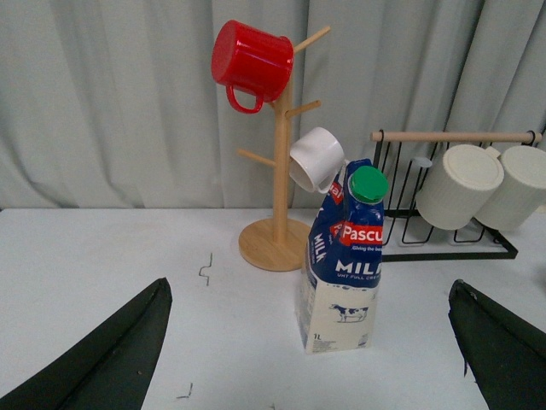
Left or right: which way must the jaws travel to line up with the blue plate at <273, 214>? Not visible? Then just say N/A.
N/A
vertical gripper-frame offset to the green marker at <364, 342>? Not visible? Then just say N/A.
N/A
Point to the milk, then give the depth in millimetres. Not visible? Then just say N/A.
<341, 283>, 307 mm
